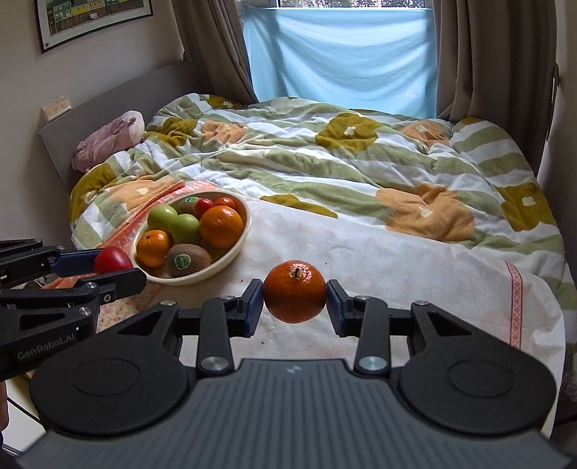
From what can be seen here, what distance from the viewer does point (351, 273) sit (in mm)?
331

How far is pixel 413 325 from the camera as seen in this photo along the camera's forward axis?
0.267 ft

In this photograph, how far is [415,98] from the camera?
124.9 centimetres

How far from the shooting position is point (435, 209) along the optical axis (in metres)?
0.64

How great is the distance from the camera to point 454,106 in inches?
37.78

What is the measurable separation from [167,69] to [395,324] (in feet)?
5.87

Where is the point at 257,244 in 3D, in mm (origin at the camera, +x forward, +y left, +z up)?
(390, 49, -32)

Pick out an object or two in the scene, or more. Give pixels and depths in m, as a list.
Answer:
- mandarin (294, 296): 0.128 m
- bowl (233, 253): 0.343 m
- white cloth (396, 273): 0.318 m
- pink cloth (108, 140): 0.991 m
- flowered quilt (324, 155): 0.900 m
- tomato (111, 261): 0.150 m

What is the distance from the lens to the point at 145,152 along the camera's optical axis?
1.03 m

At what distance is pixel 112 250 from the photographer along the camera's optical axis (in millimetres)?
156

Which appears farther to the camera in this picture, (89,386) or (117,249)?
(117,249)

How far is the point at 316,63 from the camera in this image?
1380 millimetres

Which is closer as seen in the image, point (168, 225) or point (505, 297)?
point (505, 297)

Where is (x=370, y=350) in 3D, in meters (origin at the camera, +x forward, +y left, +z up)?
(0.063, -0.021, -0.034)

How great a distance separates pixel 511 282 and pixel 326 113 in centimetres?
102.3

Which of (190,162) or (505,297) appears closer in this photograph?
(505,297)

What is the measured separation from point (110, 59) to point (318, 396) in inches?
67.72

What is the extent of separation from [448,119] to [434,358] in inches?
52.83
